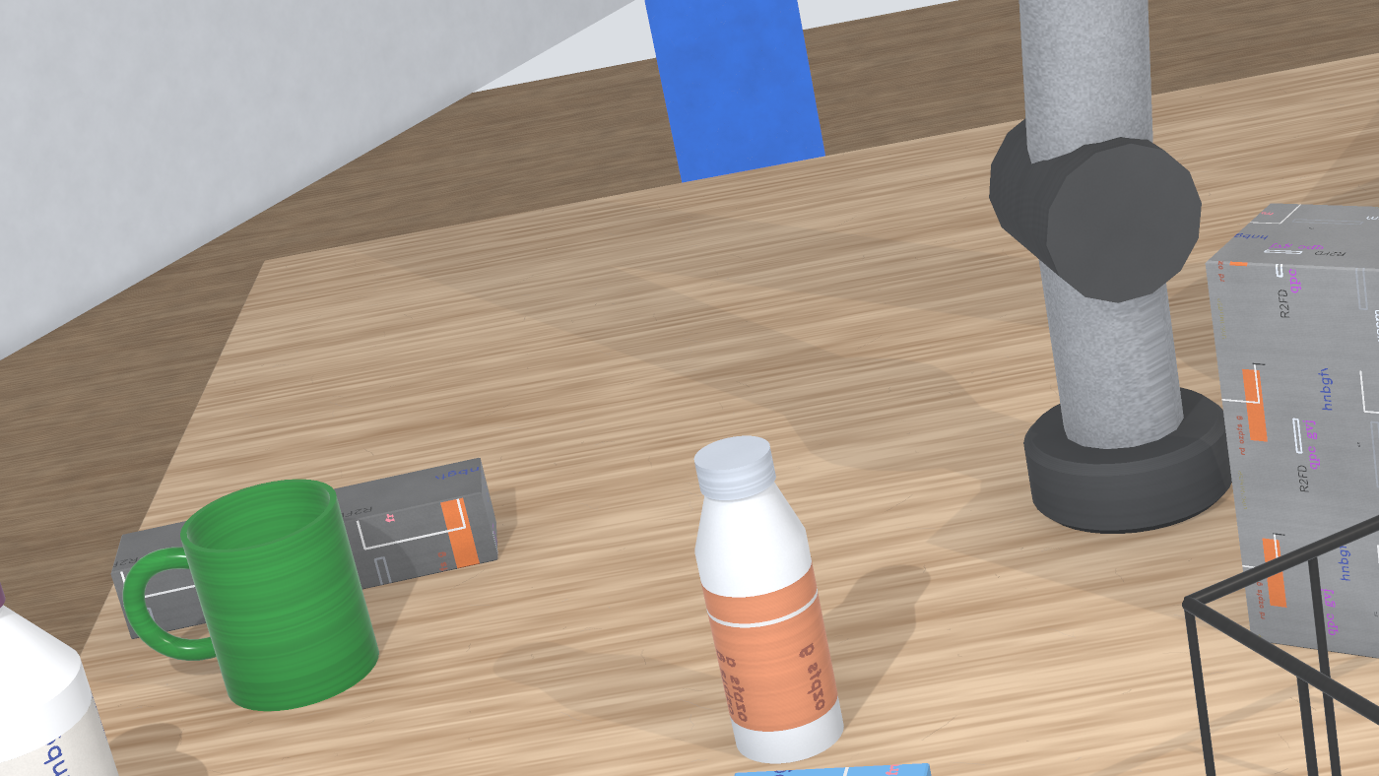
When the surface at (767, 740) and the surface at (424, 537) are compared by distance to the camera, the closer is the surface at (767, 740).
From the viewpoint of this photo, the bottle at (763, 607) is 96.8 centimetres away.
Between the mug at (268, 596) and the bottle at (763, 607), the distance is 25.0 centimetres.
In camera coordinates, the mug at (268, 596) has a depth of 109.7 centimetres.
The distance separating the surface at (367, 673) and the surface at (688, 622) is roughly 14.8 centimetres.
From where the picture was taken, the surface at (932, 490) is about 119.7 centimetres away.
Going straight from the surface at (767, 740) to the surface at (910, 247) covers 57.7 centimetres.
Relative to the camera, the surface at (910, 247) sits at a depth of 151.4 centimetres.
